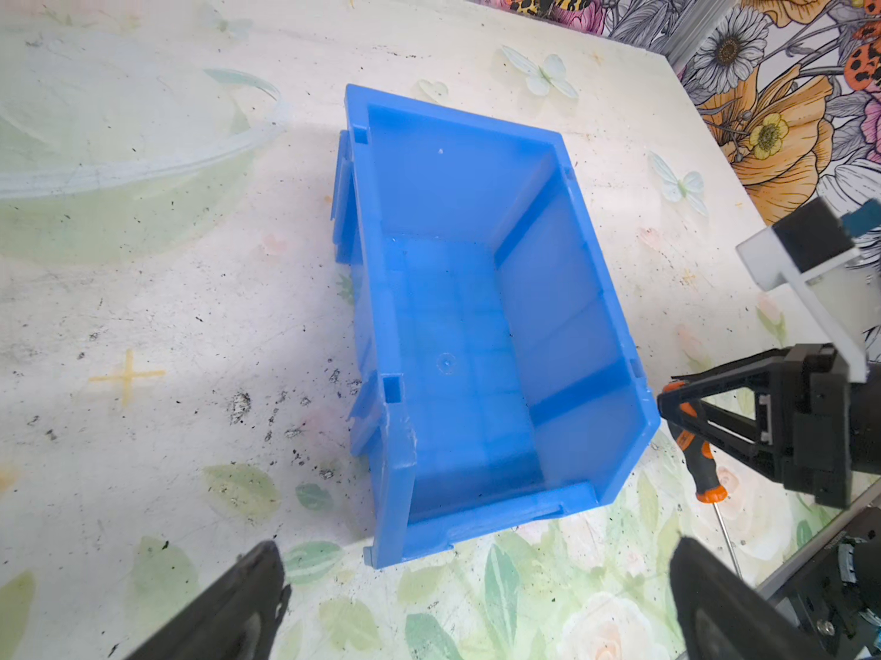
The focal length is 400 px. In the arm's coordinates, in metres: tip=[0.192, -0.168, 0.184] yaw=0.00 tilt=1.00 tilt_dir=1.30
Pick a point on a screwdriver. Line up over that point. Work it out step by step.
Screwdriver: pixel (695, 446)
Spot straight below the gripper: (384, 567)
Error right in the picture ≈ 0.208 m
Error up in the picture ≈ 0.067 m
Picture right, in the arm's axes = (cos(yaw), sin(yaw)) = (cos(0.00), sin(0.00)) = (1.000, 0.000)
Picture up, in the arm's axes = (-sin(yaw), cos(yaw)) = (0.000, 1.000)
Move = error right × picture right + error up × picture up = 0.208 × (1.000, 0.000) + 0.067 × (0.000, 1.000) = (0.208, 0.067) m
Goal = tip + move = (0.192, -0.168) + (0.208, 0.067) = (0.400, -0.101) m
Length of the move = √(0.208² + 0.067²) = 0.219 m
Lined up before moving (within 0.02 m)? 0.219 ≥ 0.02, so no
